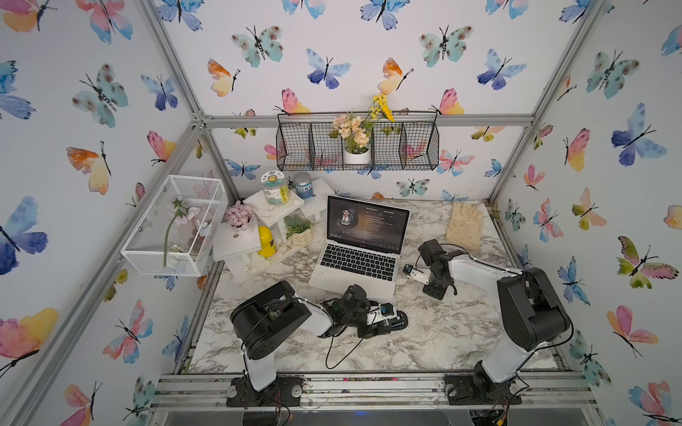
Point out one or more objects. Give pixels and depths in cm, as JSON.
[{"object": "small succulent in pot", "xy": [299, 234], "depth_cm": 98.9}, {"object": "pink flower bouquet pot", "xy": [239, 215], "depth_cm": 82.6}, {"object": "small blue jar", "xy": [302, 180], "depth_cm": 98.5}, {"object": "white pot with flowers", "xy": [356, 131], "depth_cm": 82.6}, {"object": "white wire cage box", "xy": [181, 227], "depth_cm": 76.1}, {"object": "pink artificial flower stem", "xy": [179, 209], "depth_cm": 76.0}]
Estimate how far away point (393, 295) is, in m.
0.933
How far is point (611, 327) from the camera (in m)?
0.685
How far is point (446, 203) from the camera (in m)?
1.231
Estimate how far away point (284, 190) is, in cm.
87.0
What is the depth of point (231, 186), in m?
1.179
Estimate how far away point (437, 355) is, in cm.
82.2
